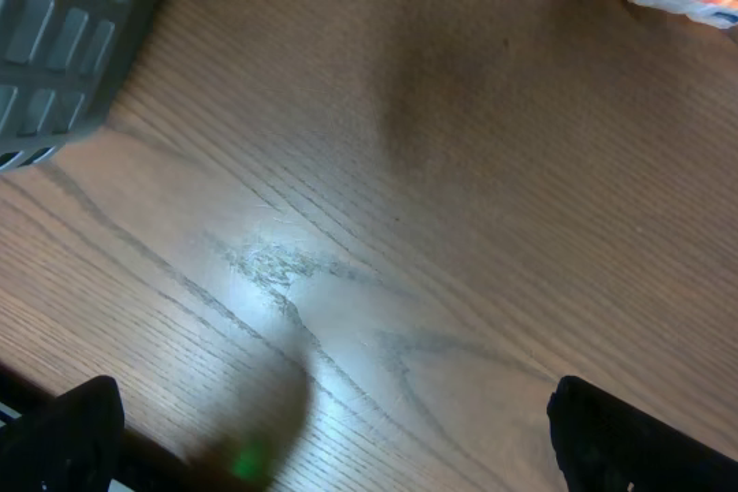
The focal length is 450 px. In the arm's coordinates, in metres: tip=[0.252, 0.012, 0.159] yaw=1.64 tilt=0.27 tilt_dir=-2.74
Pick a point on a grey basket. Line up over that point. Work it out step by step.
Grey basket: pixel (10, 67)
Where the gripper would land: (356, 248)
Offset right in the image ≈ -0.123 m
Offset up in the image ≈ 0.084 m
Image right, in the arm's axes = (cos(yaw), sin(yaw)) = (cos(1.64), sin(1.64)) = (-0.069, 0.998)
Image up, in the arm's axes = (-sin(yaw), cos(yaw)) = (-0.998, -0.069)
Move = offset right × image right + offset up × image up = -0.123 × (-0.069, 0.998) + 0.084 × (-0.998, -0.069) = (-0.075, -0.129) m
Goal = tip + move = (0.252, 0.012) + (-0.075, -0.129) = (0.177, -0.117) m
Length of the move = √((-0.075)² + (-0.129)²) = 0.149 m
Already lined up (within 0.02 m)? 0.149 ≥ 0.02, so no
